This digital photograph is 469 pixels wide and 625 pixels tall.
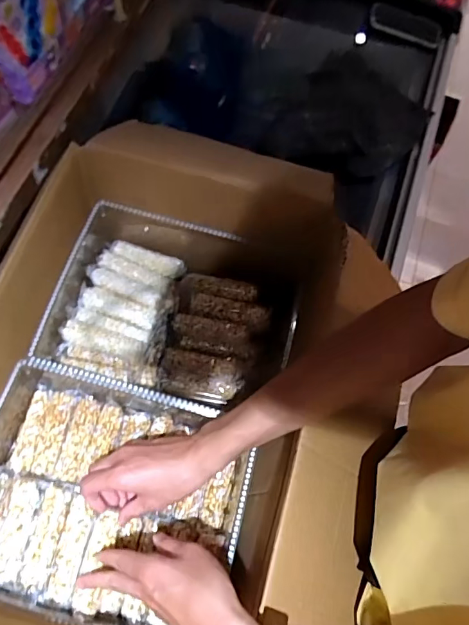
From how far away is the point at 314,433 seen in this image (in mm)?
429

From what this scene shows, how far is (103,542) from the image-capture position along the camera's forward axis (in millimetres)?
434

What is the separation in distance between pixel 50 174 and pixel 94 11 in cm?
26.2

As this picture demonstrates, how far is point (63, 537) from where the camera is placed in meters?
0.432

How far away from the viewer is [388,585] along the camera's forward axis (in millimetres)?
372

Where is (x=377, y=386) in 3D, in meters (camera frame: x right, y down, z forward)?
(0.127, 0.068, 0.406)

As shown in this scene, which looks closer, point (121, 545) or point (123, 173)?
point (121, 545)

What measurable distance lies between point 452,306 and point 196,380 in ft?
1.272

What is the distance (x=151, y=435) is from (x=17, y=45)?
0.489 metres

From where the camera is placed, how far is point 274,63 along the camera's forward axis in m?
1.376

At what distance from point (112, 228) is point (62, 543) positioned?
0.453 metres

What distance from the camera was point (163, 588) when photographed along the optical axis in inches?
13.40

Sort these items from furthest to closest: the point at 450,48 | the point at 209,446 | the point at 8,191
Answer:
the point at 450,48
the point at 8,191
the point at 209,446

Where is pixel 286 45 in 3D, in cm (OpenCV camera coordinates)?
(13.4, -71.6, 132.9)

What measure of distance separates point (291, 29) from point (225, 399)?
1092 mm

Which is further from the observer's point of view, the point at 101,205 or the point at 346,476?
the point at 101,205

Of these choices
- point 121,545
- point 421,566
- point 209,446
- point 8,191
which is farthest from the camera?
point 8,191

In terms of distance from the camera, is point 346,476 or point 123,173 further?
point 123,173

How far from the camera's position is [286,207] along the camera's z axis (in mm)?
566

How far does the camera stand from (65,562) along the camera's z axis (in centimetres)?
42.1

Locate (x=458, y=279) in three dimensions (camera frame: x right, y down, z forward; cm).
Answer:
(15.8, -2.1, 33.7)

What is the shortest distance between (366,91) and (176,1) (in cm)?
62.7

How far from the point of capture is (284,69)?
136.0 cm
